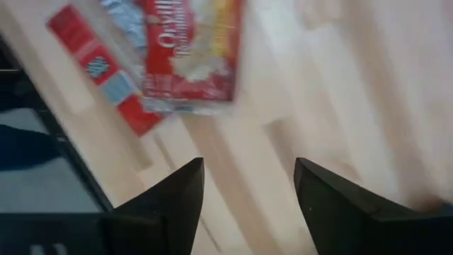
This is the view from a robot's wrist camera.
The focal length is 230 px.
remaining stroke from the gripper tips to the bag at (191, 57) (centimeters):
16.9
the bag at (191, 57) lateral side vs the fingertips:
left
